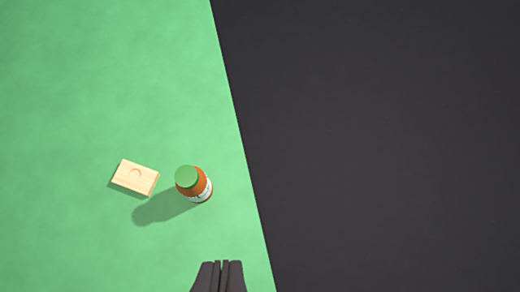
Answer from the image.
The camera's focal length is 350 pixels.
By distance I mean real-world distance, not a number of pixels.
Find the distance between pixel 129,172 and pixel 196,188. 14 centimetres.
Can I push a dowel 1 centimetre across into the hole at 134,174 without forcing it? Yes.
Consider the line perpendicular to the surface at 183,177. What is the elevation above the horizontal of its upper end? 90 deg.
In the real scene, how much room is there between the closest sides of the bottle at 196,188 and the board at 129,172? 5 centimetres.
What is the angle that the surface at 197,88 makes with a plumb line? 90 deg.
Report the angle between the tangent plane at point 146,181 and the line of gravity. 90 deg.
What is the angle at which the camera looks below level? 72 deg.
